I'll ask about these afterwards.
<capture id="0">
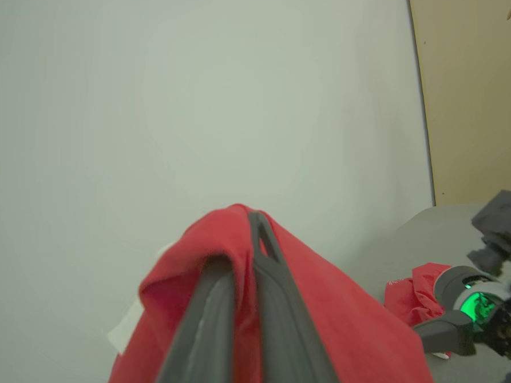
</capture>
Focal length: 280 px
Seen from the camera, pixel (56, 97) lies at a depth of 41.9 centimeters.
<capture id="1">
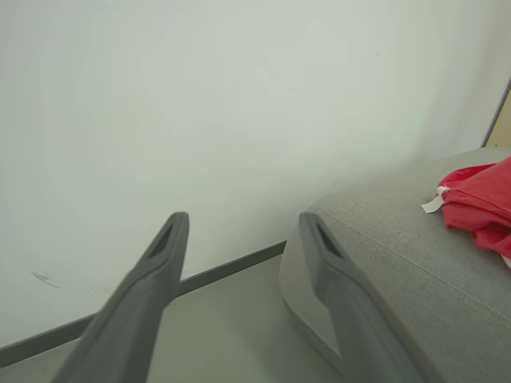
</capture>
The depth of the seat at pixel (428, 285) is 37.6 centimeters.
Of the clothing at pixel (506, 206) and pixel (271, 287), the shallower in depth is the clothing at pixel (506, 206).
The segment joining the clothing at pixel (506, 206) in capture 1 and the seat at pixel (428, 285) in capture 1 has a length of 14.3 centimeters.
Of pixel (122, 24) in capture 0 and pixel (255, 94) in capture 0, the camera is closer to pixel (122, 24) in capture 0.
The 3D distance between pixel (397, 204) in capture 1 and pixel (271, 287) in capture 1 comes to 45.6 centimeters.
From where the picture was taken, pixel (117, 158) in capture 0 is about 47.2 centimeters away.
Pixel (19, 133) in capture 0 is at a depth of 38.8 centimeters.
